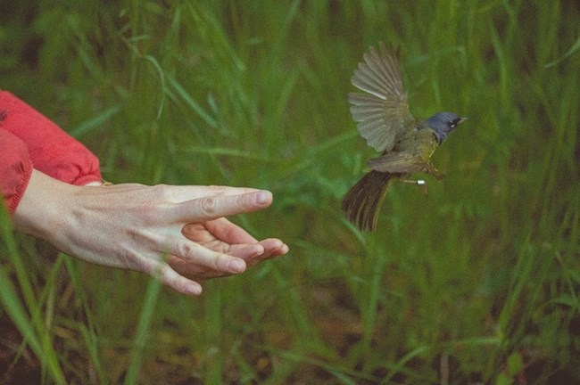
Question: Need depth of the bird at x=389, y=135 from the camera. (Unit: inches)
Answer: Roughly 29.1 in.

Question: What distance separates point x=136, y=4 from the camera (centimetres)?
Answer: Roughly 100.1 cm.

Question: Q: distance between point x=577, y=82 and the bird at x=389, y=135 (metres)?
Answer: Roughly 0.318 m.

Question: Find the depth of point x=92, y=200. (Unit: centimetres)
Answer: Roughly 87.6 cm.

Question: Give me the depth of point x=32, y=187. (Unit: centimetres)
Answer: Roughly 87.8 cm.

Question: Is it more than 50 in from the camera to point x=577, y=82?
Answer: Nope.

